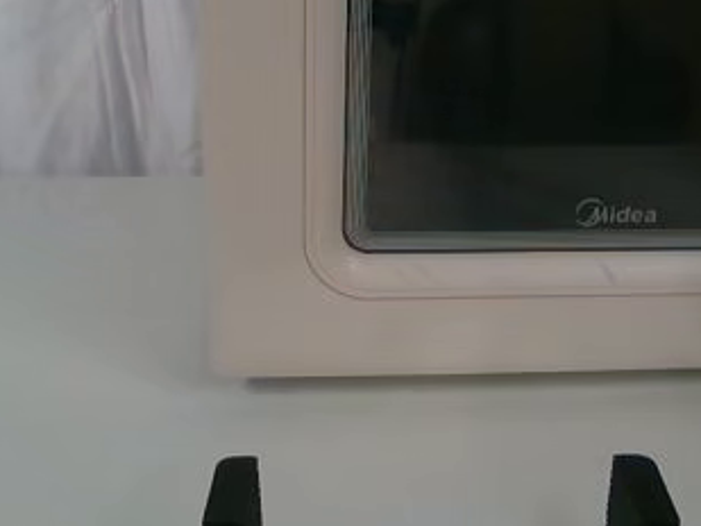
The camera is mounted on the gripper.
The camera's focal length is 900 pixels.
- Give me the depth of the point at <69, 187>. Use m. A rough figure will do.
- 0.62 m
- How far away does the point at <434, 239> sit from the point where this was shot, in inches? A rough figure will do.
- 15 in
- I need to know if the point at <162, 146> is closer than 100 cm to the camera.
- yes
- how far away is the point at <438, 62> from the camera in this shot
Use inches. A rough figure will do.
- 13 in
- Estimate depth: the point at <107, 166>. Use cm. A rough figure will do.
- 69 cm
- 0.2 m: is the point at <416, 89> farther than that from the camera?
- yes
